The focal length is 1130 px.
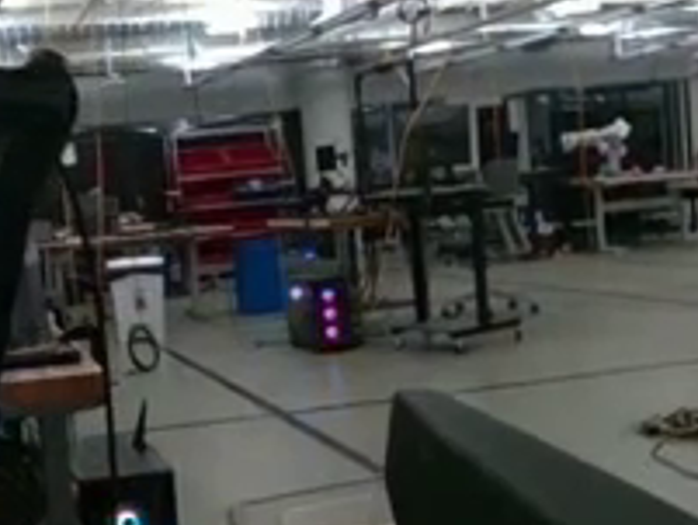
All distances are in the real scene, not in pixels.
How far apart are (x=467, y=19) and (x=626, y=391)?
2259mm

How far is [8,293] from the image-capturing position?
74.6 cm

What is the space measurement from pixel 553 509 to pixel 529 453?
0.033 feet

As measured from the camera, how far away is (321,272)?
20.370ft

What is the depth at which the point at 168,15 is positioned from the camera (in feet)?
19.206

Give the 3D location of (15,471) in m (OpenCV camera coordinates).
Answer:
(-0.223, 0.141, 0.734)

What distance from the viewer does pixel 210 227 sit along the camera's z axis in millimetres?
5907

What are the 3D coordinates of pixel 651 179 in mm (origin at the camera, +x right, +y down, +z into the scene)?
(1501, -435, 6315)

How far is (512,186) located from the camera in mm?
6239

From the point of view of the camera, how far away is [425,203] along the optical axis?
6165mm

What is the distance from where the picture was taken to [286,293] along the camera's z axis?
6.211 metres

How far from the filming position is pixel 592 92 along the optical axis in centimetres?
634.3

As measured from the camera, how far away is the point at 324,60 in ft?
20.013

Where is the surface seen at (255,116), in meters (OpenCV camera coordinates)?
(-0.509, -0.773, 6.017)
